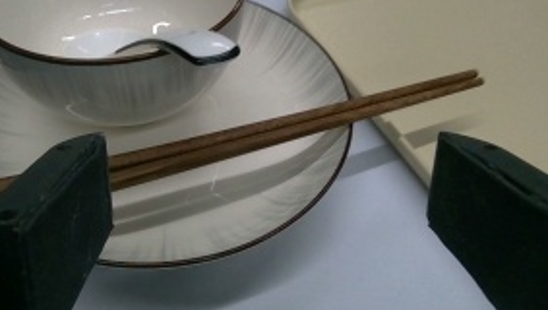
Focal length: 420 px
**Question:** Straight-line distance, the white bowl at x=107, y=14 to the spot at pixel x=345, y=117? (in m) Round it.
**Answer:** Somewhere around 0.14 m.

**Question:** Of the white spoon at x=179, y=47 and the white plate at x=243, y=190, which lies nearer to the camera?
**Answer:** Pretty sure it's the white spoon.

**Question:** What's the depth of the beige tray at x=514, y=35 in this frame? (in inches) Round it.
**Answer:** 12 in or so.

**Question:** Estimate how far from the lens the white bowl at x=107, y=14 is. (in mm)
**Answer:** Roughly 214 mm from the viewpoint.

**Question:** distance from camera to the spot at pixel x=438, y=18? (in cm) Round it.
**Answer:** The depth is 32 cm.

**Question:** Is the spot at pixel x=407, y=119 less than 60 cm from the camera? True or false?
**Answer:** true

